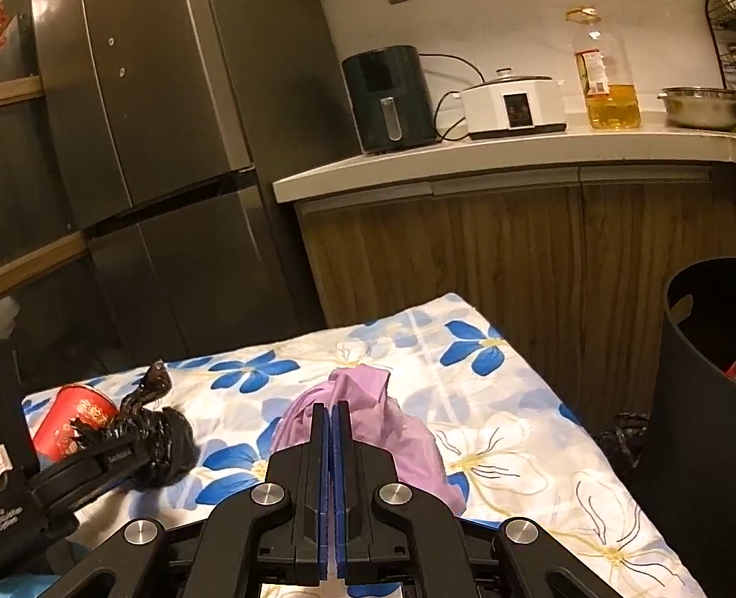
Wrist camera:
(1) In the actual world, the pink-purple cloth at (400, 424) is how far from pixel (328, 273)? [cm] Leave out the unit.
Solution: 80.4
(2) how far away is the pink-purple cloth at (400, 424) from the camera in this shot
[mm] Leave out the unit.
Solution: 143
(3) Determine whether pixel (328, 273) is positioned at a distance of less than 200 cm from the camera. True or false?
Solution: True.
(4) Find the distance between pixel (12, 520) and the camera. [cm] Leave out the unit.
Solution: 9.0
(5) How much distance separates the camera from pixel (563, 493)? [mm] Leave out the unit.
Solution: 198
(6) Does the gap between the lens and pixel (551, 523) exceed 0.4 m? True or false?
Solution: False.
